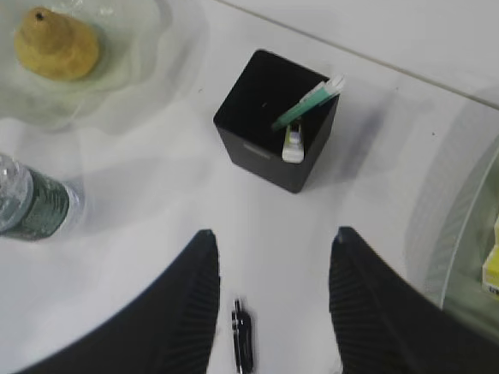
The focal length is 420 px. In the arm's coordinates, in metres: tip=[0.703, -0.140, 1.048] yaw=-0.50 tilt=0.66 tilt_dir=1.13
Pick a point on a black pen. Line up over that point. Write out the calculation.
Black pen: pixel (240, 316)
Going straight down, the gripper lands at: (280, 247)
Gap right in the picture ≈ -0.033 m
Gap up in the picture ≈ -0.056 m
Picture right, in the arm's axes = (cos(yaw), sin(yaw)) = (cos(-0.50), sin(-0.50)) = (0.878, -0.479)
Picture up, in the arm's axes = (-sin(yaw), cos(yaw)) = (0.479, 0.878)
Move = gap right · picture right + gap up · picture up = -0.033 · (0.878, -0.479) + (-0.056) · (0.479, 0.878) = (-0.056, -0.033) m
Target = tip + move = (0.703, -0.140) + (-0.056, -0.033) = (0.647, -0.173) m
Length of the move = √((-0.056)² + (-0.033)²) = 0.065 m
Lined up already (within 0.02 m)? 0.065 ≥ 0.02, so no
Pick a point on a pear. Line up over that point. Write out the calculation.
Pear: pixel (56, 44)
Going straight down, the gripper lands at: (280, 247)
Gap right in the picture ≈ -0.202 m
Gap up in the picture ≈ 0.184 m
Picture right, in the arm's axes = (cos(yaw), sin(yaw)) = (cos(-0.50), sin(-0.50)) = (0.878, -0.479)
Picture up, in the arm's axes = (-sin(yaw), cos(yaw)) = (0.479, 0.878)
Move = gap right · picture right + gap up · picture up = -0.202 · (0.878, -0.479) + 0.184 · (0.479, 0.878) = (-0.089, 0.258) m
Target = tip + move = (0.703, -0.140) + (-0.089, 0.258) = (0.614, 0.118) m
Length of the move = √((-0.089)² + 0.258²) = 0.273 m
Lined up already (within 0.02 m)? 0.273 ≥ 0.02, so no
